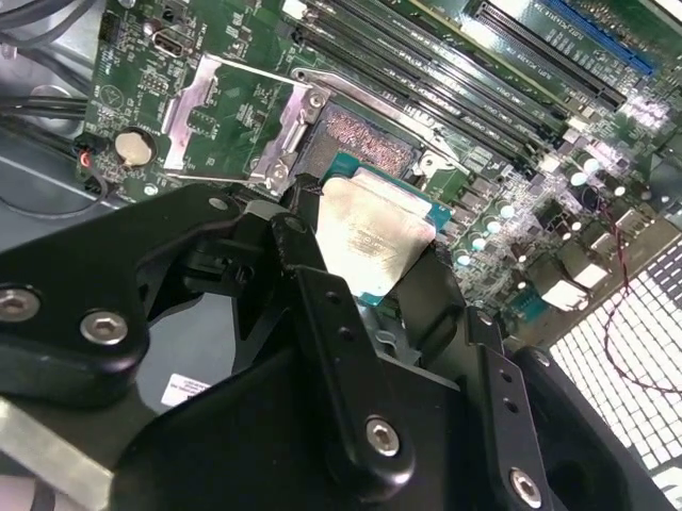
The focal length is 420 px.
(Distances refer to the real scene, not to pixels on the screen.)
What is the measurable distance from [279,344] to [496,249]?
21.6 centimetres

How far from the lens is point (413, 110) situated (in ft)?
0.725

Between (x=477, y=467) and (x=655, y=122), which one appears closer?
(x=477, y=467)

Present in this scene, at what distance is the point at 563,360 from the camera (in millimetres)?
256

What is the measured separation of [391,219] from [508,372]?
0.064m

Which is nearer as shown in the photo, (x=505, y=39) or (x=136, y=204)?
(x=136, y=204)

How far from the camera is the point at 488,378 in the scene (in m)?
0.089

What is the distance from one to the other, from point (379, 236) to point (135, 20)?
0.166 metres

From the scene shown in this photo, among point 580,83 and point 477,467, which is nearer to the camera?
point 477,467

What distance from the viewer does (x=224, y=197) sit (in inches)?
4.18

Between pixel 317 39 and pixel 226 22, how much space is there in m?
0.045

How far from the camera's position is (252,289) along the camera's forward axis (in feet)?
0.349

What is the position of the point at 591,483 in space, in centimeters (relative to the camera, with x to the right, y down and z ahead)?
(5.2, 4.7, 8.6)

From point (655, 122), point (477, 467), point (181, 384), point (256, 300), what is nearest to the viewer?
point (477, 467)

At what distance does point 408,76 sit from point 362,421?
0.188 meters

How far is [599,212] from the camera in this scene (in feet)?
0.812

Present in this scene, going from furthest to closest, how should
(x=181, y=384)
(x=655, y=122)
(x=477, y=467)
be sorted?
(x=655, y=122)
(x=181, y=384)
(x=477, y=467)

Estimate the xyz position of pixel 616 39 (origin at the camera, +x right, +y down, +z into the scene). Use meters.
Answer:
(0.124, -0.096, 0.187)

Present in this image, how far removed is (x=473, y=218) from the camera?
0.258 meters

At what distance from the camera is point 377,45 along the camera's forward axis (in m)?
0.203

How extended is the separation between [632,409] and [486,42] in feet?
0.633

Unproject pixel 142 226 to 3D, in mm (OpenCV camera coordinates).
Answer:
(-39, -5, 82)

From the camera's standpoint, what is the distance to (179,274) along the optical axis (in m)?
0.098
